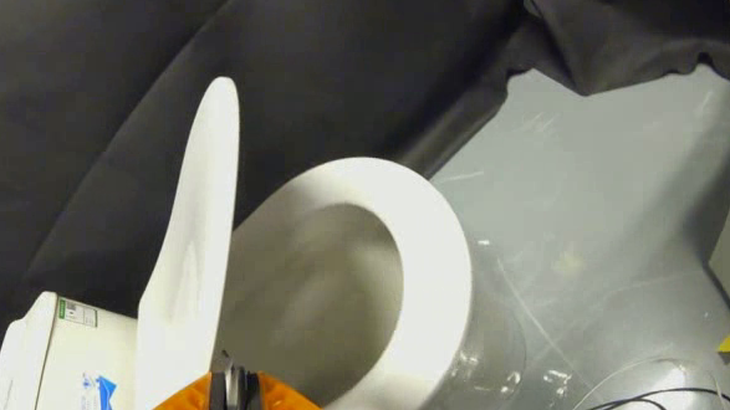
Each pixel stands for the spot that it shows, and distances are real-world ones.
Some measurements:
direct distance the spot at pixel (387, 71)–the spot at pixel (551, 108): 16.0 inches
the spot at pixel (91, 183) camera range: 24.0 inches
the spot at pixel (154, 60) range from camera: 22.0 inches
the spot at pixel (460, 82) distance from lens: 34.2 inches
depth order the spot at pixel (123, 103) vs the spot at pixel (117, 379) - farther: the spot at pixel (123, 103)
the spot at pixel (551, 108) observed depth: 33.8 inches
